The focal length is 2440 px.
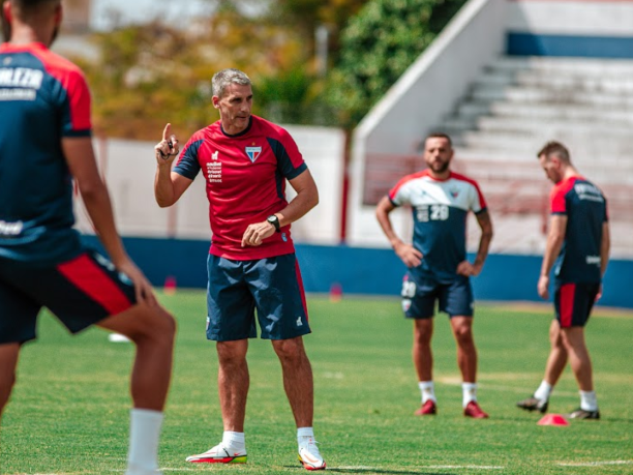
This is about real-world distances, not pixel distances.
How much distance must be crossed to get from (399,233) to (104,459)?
3769cm

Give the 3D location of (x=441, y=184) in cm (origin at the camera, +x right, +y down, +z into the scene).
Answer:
(105, -44, 2061)

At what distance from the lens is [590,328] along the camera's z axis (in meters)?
37.3

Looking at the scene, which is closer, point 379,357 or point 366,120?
point 379,357

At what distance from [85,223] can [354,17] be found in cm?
2126

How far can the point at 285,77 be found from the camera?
2711 inches

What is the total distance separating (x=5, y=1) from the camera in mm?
10240

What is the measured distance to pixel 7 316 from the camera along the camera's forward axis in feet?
32.7

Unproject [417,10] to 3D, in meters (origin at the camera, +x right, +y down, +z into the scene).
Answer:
(2.98, -6.69, 72.18)

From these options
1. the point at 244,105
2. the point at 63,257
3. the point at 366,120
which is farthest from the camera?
the point at 366,120

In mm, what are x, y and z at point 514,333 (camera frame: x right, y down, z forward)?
(2827, 1373, 34921)

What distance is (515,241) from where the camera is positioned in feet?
171

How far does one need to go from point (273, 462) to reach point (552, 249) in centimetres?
606

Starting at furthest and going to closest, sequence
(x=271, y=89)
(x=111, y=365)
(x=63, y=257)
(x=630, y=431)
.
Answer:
1. (x=271, y=89)
2. (x=111, y=365)
3. (x=630, y=431)
4. (x=63, y=257)

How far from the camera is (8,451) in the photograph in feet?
46.0

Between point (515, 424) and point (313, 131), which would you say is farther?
point (313, 131)

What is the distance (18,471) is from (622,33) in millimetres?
56298

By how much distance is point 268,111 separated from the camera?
66738 mm

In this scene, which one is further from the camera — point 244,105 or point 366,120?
point 366,120

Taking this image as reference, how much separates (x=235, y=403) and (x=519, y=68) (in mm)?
52206

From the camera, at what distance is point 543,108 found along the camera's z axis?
62374 millimetres

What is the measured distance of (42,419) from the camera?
16724mm

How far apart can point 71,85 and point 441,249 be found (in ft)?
36.7
